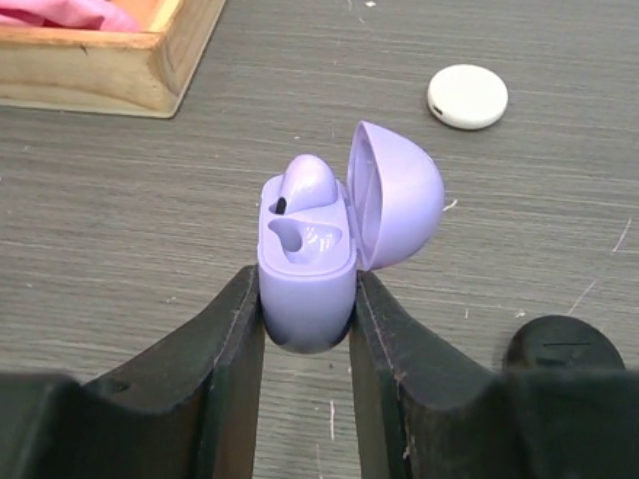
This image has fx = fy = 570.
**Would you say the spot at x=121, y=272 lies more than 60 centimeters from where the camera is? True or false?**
False

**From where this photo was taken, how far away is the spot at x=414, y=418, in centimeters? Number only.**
5.4

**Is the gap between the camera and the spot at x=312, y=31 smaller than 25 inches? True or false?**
True

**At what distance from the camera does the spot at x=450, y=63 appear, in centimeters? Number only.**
39.5

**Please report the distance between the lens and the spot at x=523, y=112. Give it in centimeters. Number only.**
36.4

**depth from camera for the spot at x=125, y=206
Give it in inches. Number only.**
12.4

